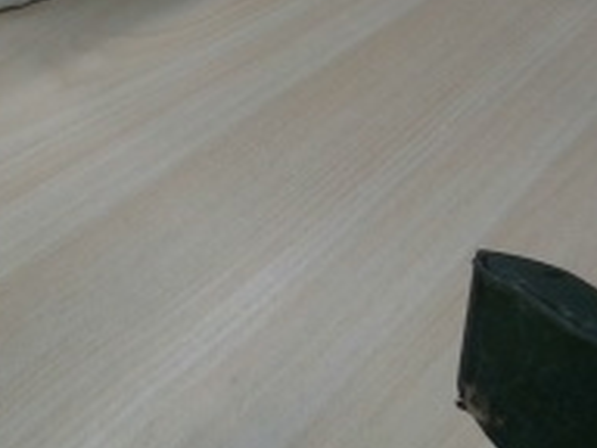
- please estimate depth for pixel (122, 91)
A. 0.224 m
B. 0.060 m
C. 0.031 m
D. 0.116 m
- A
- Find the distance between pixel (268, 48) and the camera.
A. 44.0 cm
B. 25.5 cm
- B
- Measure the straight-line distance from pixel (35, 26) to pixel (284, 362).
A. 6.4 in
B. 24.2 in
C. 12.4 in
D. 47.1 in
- A
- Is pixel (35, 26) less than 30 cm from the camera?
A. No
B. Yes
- B
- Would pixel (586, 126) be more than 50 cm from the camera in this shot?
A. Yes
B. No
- B
